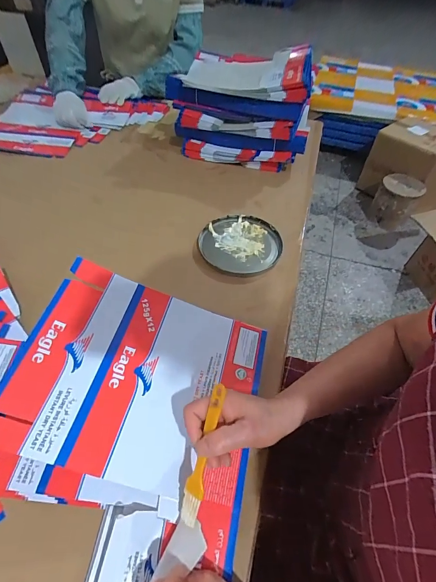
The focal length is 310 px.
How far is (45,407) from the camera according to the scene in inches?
13.30

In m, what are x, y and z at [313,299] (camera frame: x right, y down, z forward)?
(0.460, 0.041, 1.466)

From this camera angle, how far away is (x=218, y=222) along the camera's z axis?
0.665 metres

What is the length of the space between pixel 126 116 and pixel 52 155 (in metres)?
0.257

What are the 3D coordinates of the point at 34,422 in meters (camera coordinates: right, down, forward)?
(-0.197, 0.141, 0.329)

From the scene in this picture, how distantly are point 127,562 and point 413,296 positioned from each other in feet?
5.176

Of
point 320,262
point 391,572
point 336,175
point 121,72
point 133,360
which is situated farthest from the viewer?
point 336,175

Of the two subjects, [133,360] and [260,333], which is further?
[260,333]

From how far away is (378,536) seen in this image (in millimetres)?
237

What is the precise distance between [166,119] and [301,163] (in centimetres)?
44.7

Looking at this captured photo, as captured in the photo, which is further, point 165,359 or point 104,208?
point 104,208

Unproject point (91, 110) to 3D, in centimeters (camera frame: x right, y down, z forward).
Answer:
(-36.1, -51.3, 87.0)

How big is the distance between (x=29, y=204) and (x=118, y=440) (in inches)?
30.84

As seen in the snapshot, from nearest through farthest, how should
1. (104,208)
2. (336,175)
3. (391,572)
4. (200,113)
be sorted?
1. (391,572)
2. (200,113)
3. (104,208)
4. (336,175)

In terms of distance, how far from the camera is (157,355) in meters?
0.405

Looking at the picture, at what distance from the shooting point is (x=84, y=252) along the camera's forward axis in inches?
39.56

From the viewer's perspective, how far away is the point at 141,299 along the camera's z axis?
43.3 centimetres

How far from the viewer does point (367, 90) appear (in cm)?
225.5

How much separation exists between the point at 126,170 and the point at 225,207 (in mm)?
289

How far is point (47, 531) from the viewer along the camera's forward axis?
0.336m

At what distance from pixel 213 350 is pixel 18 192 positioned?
2.507 ft

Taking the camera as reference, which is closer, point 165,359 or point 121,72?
point 165,359

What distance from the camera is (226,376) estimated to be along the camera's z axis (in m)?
0.412
